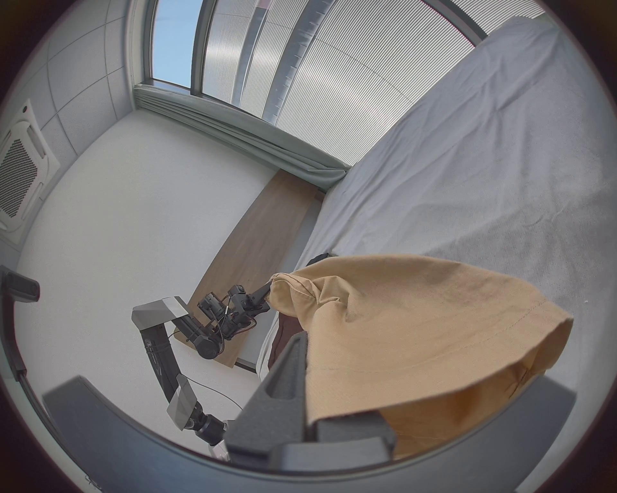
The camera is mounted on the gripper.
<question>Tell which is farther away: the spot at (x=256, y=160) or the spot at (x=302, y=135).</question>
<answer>Probably the spot at (x=256, y=160).</answer>
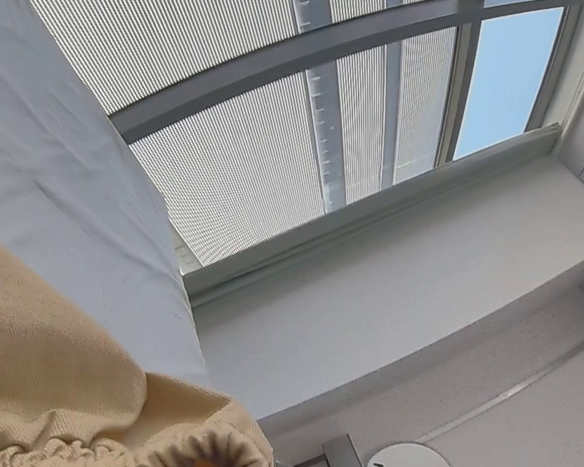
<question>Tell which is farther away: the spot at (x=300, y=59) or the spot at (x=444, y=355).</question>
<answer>Probably the spot at (x=444, y=355).</answer>
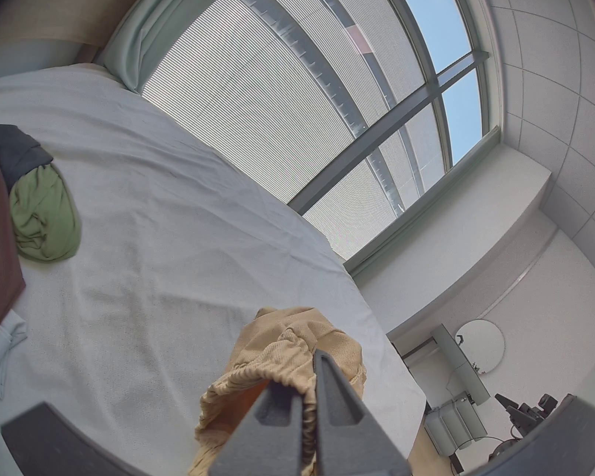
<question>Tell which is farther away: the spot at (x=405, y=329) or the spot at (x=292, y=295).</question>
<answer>Probably the spot at (x=405, y=329).</answer>
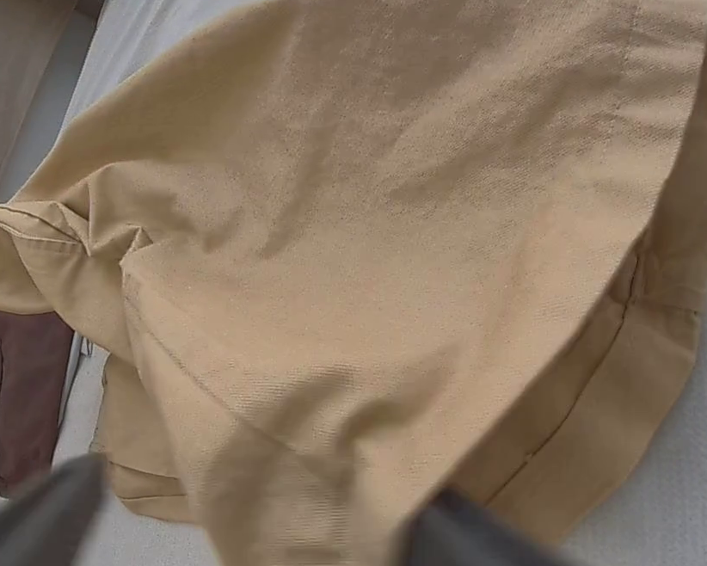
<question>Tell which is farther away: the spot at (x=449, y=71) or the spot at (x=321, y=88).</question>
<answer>Probably the spot at (x=321, y=88).</answer>
